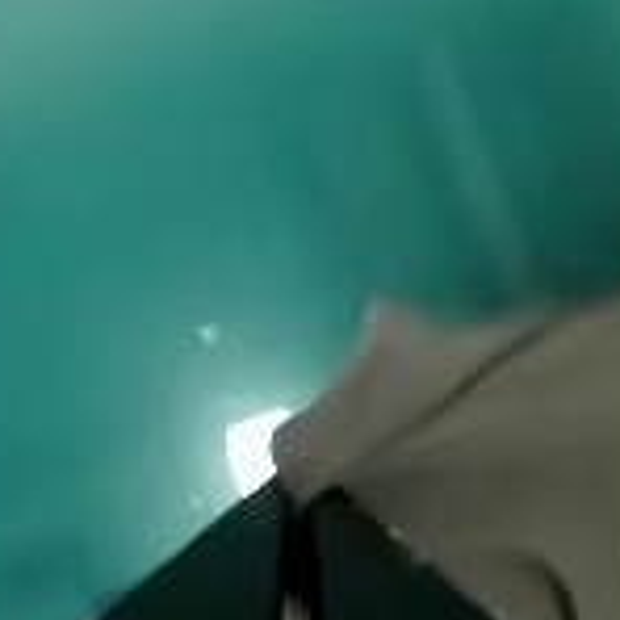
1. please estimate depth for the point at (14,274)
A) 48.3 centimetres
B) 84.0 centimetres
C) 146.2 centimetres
A
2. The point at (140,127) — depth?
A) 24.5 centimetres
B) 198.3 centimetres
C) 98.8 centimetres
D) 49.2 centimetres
D
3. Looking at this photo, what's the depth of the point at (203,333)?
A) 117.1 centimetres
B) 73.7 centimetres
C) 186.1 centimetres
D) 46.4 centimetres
D
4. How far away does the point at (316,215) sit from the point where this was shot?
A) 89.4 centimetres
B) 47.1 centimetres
B
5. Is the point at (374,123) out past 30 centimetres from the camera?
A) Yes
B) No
A
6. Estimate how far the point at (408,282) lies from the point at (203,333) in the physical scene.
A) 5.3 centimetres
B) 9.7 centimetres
B
